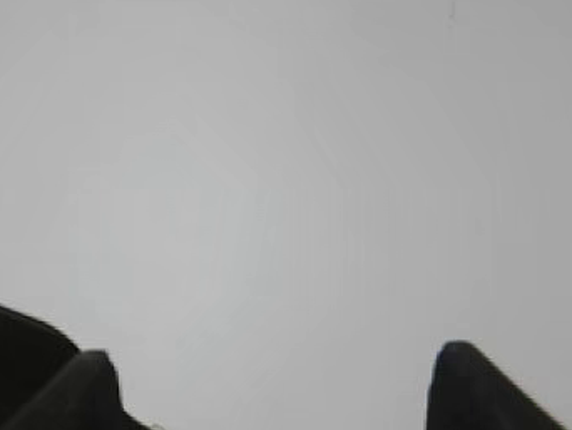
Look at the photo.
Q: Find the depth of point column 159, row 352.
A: 32 centimeters
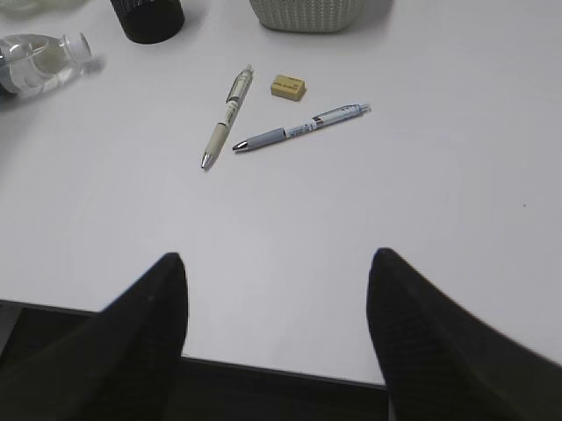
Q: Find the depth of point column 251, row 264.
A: 35 centimeters
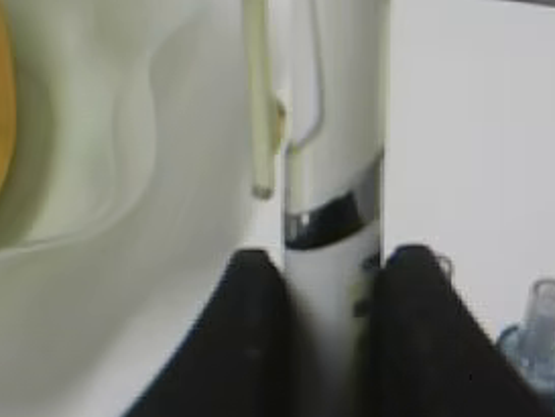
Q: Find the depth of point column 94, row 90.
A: 32 centimeters
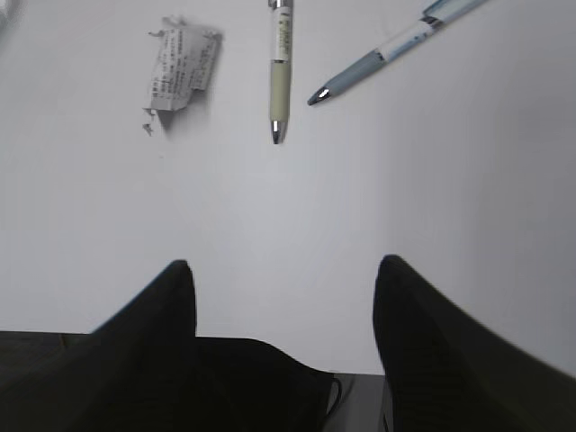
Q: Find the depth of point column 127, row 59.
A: 31 centimeters
